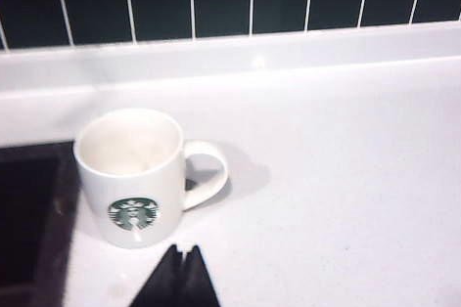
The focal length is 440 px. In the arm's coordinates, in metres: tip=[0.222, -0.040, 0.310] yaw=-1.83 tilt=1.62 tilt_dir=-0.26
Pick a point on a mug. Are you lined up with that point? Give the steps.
Mug: at (135, 176)
Spot straight below the gripper: below the picture
Gap right in the picture ≈ -0.066 m
Gap up in the picture ≈ 0.193 m
Picture right, in the arm's axes = (cos(yaw), sin(yaw)) = (cos(-1.83), sin(-1.83)) = (-0.256, -0.967)
Picture up, in the arm's axes = (-sin(yaw), cos(yaw)) = (0.967, -0.256)
Move = gap right * picture right + gap up * picture up = -0.066 * (-0.256, -0.967) + 0.193 * (0.967, -0.256) = (0.204, 0.014) m
New position = tip + move = (0.222, -0.040) + (0.204, 0.014) = (0.426, -0.026) m
Distance to move = sqrt(0.204^2 + 0.014^2) = 0.204 m
Lined up (within 0.02 m)? 0.204 >= 0.02, so no
